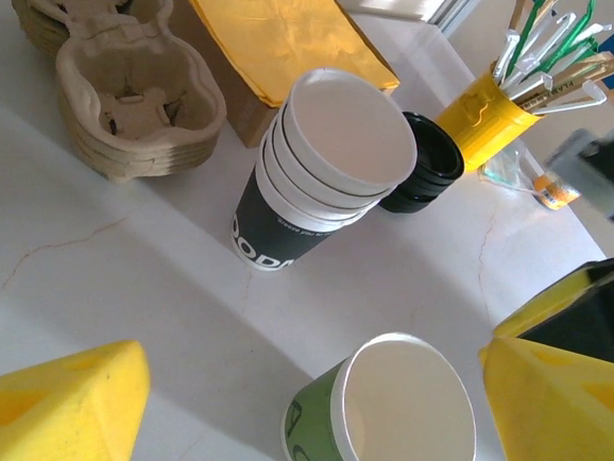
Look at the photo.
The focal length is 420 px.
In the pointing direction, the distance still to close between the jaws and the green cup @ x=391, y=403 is 12.3 cm.
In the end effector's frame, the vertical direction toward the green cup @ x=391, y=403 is down.
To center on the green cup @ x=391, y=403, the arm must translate right.
